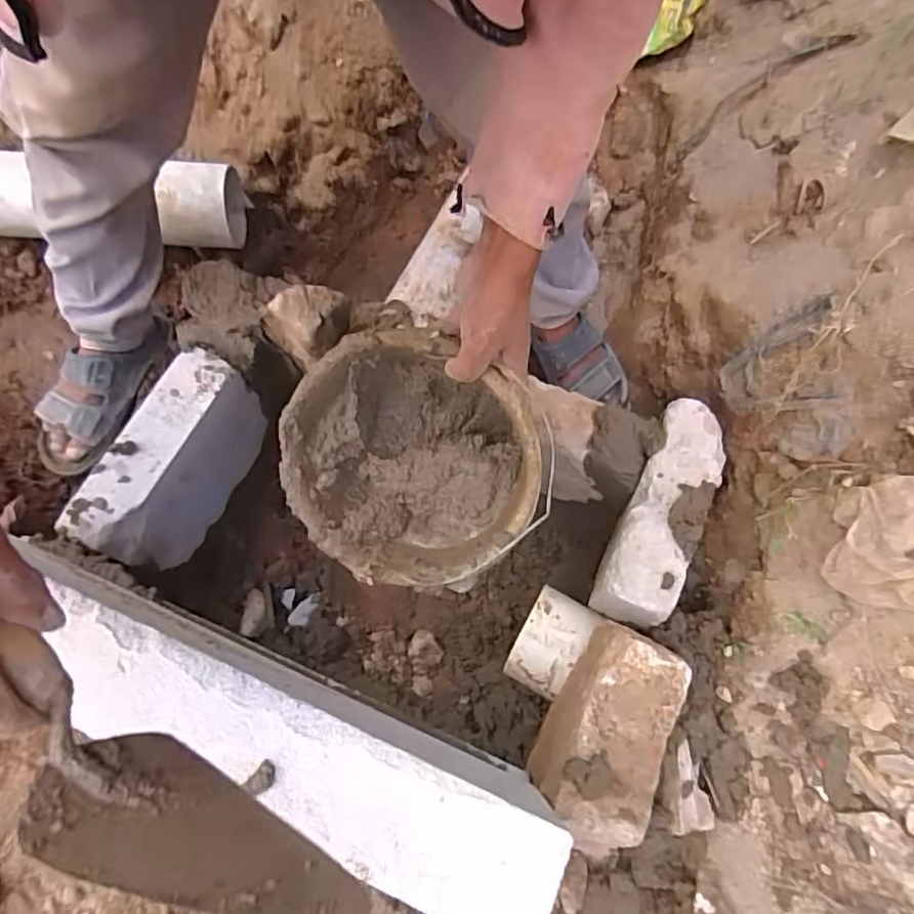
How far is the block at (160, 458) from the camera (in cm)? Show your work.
Edges: (239, 372), (107, 557)
True size ~ 29.9 cm
Apparent size = sqrt((239 - 107)**2 + (557 - 372)**2) = 227 px
Focal length ~ 600 px
Depth = focal length * true size / apparent size = 600 * 29.9 / 227 = 79.0 cm
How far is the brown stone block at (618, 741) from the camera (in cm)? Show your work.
Edges: (648, 638), (577, 849)
True size ~ 21.4 cm
Apparent size = sqrt((648 - 577)**2 + (849 - 638)**2) = 223 px
Depth = focal length * true size / apparent size = 600 * 21.4 / 223 = 57.6 cm
